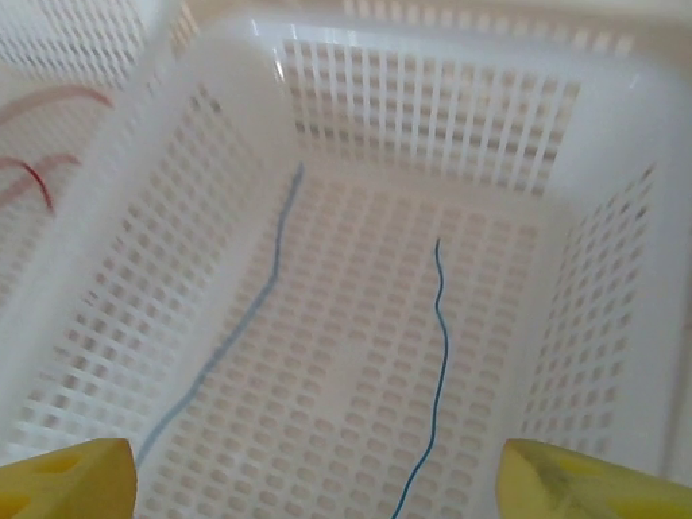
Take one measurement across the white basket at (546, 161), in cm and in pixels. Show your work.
Physical size ≈ 27.1 cm
Edges: (51, 274), (673, 358)
Size in pixels = √((673 − 51)² + (358 − 274)²) = 628 px
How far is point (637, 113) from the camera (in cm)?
24.6
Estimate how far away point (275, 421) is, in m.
0.311
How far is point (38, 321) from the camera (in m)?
0.253
